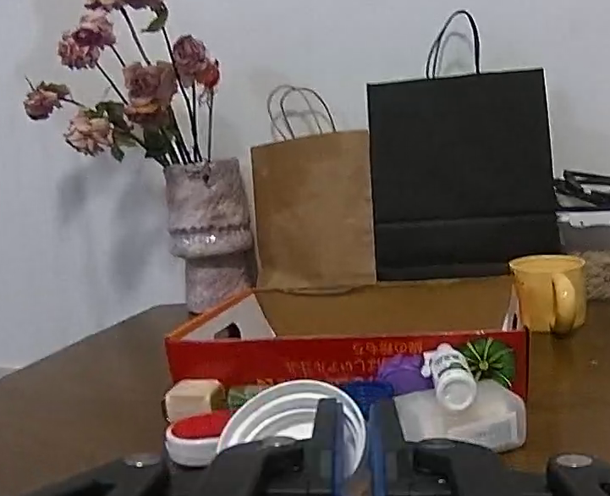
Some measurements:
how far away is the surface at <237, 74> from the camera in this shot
104.4 cm
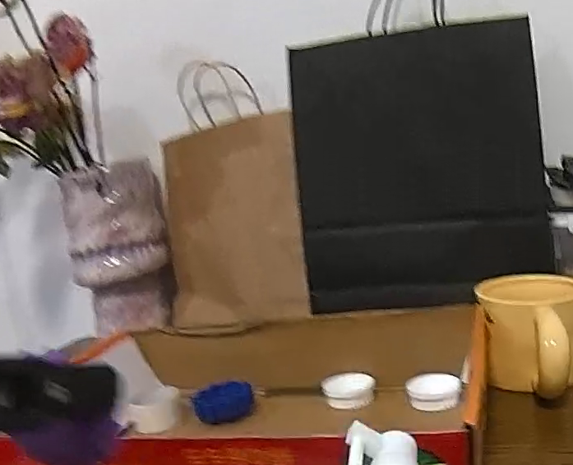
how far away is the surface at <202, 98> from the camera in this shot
79.7 cm
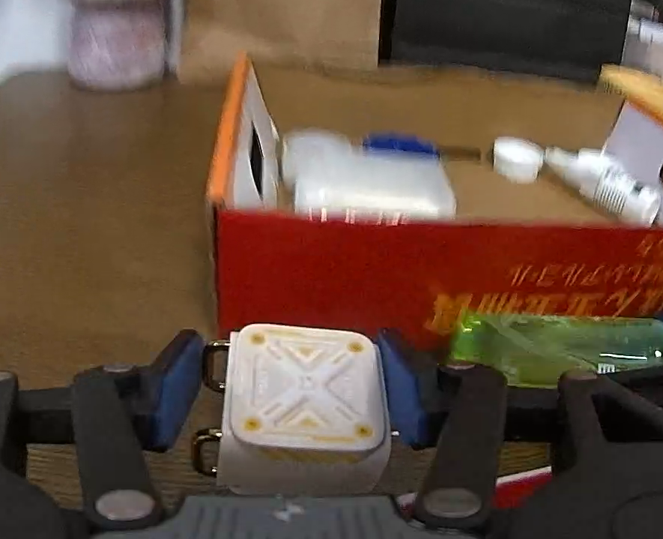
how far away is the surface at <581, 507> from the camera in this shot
6.0 cm
